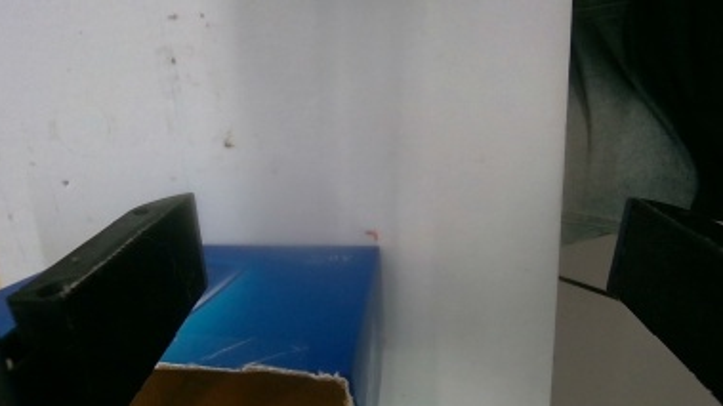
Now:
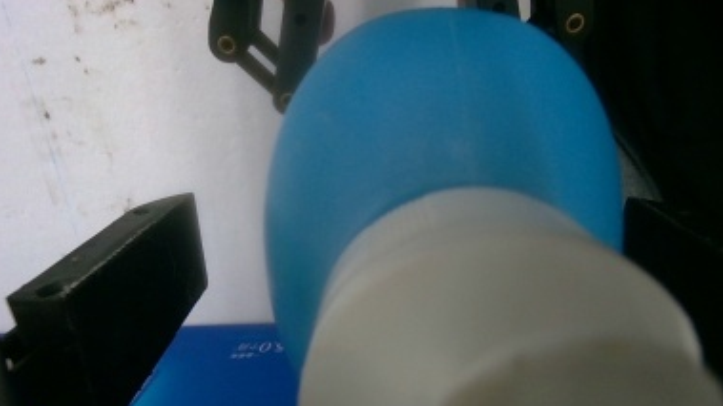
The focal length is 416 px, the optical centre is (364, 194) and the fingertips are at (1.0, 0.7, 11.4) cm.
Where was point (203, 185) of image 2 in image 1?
[290, 121]
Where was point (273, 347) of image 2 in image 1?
[340, 258]
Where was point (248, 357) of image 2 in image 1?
[320, 264]
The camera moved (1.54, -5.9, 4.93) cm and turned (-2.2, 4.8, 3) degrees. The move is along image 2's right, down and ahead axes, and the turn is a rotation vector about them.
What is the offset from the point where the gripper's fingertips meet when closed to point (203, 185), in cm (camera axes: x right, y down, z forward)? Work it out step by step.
In image 1: (290, 121)
Lens distortion: small
Without the rotation = (290, 121) rotated by (2.2, -4.8, -3) degrees = (248, 108)
Parallax in y = 108 - 185 = -77 px
Pixels from centre = 108 - 194 = -86 px
Depth = (focal length * move down - pixels from centre * move ahead) / parallax = (416 * (-5.9) - (-86) * 4.93) / (-77) = (-2454.4 - (-423.98)) / (-77) = -2030.42 / (-77) = 26.4 cm
Right of the camera = (x - centre x) * depth / focal length = (203 - 364) * 26.4 / 416 = -10.2 cm
Down from the camera = (y - centre y) * depth / focal length = (185 - 194) * 26.4 / 416 = -0.6 cm
From the fingertips = (right, down, depth) - fingertips = (-10.2, -0.6, 26.4) - (1.0, 0.7, 11.4) = (-11.2, -1.3, 15.0) cm
Between the fingers? no
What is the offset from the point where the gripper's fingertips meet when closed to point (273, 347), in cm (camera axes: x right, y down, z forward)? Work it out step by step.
In image 1: (340, 258)
Lens distortion: small
Without the rotation = (340, 258) rotated by (2.2, -4.8, -3) degrees = (308, 244)
Parallax in y = 244 - 347 = -103 px
Pixels from centre = 244 - 194 = 50 px
Depth = (focal length * move down - pixels from centre * move ahead) / parallax = (416 * (-5.9) - 50 * 4.93) / (-103) = (-2454.4 - 246.5) / (-103) = -2700.9 / (-103) = 26.2 cm
Right of the camera = (x - centre x) * depth / focal length = (273 - 364) * 26.2 / 416 = -5.7 cm
Down from the camera = (y - centre y) * depth / focal length = (347 - 194) * 26.2 / 416 = 9.6 cm
From the fingertips = (right, down, depth) - fingertips = (-5.7, 9.6, 26.2) - (1.0, 0.7, 11.4) = (-6.7, 8.9, 14.8) cm
Between the fingers? no
